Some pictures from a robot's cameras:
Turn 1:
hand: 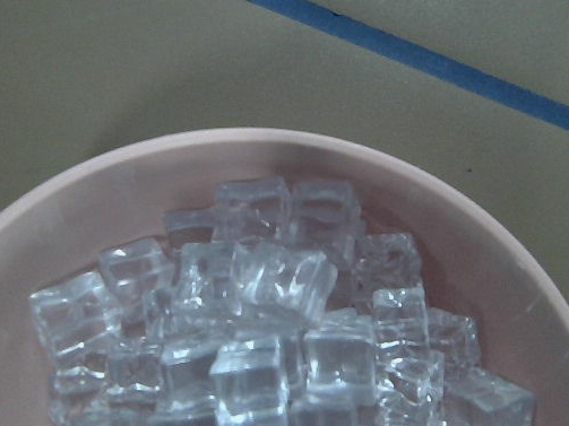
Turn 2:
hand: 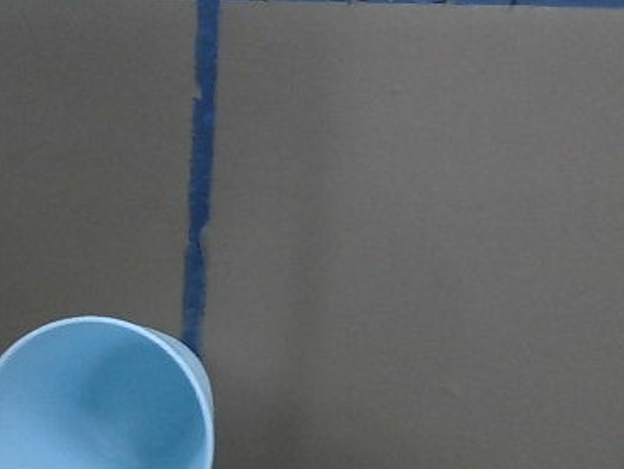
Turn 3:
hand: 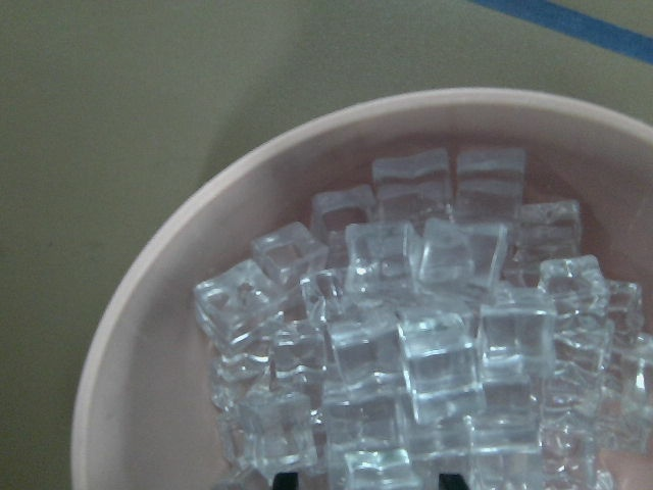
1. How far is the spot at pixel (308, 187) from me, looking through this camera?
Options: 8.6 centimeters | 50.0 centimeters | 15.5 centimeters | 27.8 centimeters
15.5 centimeters
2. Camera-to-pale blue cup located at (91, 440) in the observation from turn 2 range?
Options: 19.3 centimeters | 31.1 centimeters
31.1 centimeters
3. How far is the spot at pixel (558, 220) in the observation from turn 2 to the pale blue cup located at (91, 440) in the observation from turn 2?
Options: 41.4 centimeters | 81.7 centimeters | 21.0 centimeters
21.0 centimeters
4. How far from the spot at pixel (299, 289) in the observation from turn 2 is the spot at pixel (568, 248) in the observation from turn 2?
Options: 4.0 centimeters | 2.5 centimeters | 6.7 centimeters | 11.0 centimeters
11.0 centimeters
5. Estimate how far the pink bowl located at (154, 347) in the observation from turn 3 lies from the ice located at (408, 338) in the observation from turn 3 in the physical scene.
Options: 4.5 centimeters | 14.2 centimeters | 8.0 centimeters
8.0 centimeters
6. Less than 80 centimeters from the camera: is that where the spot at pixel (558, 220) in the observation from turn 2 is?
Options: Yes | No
Yes
